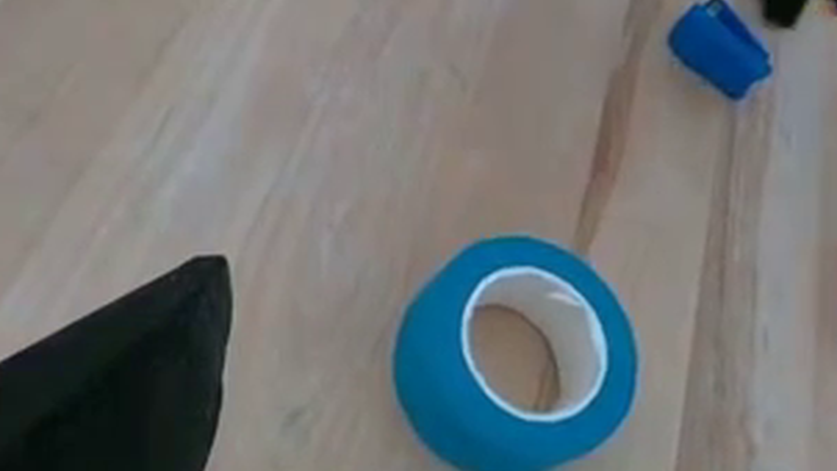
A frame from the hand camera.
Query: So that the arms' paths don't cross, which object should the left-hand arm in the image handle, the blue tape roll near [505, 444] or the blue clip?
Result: The blue tape roll
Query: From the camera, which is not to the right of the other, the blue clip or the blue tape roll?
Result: The blue tape roll
